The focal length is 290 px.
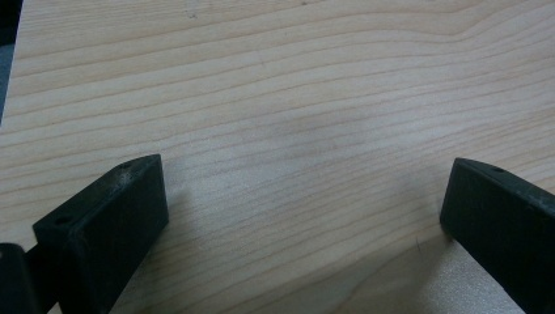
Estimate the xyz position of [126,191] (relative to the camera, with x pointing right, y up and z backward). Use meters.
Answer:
(-0.037, -0.008, -0.070)

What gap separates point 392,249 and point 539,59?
121 mm

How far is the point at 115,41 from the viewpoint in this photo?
13.9cm

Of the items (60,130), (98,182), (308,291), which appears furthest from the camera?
(60,130)

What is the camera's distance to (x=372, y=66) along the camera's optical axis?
13.3 cm

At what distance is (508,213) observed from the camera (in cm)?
6.3

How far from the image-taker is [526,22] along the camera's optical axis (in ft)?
0.473

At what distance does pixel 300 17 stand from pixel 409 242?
0.118 m

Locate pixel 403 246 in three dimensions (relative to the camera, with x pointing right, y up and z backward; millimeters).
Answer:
(44, -31, -98)

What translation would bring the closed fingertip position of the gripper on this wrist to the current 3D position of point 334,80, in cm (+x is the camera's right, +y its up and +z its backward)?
(1.6, 4.3, -1.6)

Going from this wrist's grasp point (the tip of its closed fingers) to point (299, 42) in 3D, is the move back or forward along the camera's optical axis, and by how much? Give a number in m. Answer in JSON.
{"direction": "forward", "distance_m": 0.026}

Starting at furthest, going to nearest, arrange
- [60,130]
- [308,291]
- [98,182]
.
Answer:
[60,130], [308,291], [98,182]

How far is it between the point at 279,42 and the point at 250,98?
36 mm

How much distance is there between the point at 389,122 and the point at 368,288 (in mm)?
66

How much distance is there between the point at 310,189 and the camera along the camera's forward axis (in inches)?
4.24

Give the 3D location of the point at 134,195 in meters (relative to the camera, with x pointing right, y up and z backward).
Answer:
(-0.037, -0.010, -0.073)

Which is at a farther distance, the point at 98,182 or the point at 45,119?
the point at 45,119

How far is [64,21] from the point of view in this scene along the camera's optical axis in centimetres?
14.5

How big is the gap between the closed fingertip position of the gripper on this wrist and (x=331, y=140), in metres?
0.019

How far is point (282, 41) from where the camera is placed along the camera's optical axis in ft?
0.459

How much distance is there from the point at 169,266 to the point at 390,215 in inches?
3.14

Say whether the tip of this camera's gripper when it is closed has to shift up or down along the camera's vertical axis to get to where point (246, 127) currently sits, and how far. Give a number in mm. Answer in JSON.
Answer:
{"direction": "up", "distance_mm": 20}

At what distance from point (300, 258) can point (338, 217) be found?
20 mm

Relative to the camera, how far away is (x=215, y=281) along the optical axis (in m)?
0.094

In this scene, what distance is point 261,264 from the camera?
96mm

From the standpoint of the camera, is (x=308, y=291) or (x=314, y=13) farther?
(x=314, y=13)

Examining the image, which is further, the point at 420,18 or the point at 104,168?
the point at 420,18
